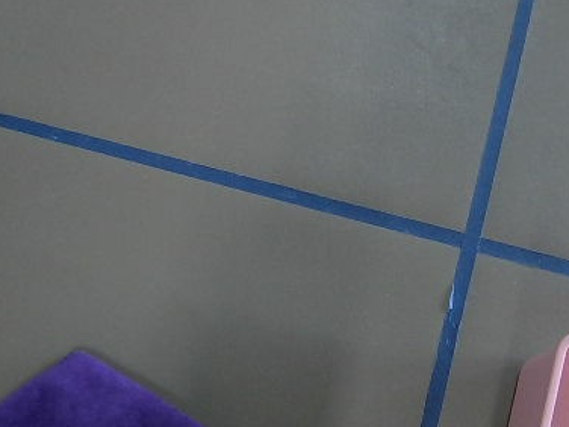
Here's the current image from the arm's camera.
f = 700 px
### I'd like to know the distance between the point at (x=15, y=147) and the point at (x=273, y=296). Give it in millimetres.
about 207 millimetres

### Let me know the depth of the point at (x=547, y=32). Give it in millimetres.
about 472 millimetres

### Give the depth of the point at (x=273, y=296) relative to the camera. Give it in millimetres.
about 448 millimetres

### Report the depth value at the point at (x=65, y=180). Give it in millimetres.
about 476 millimetres

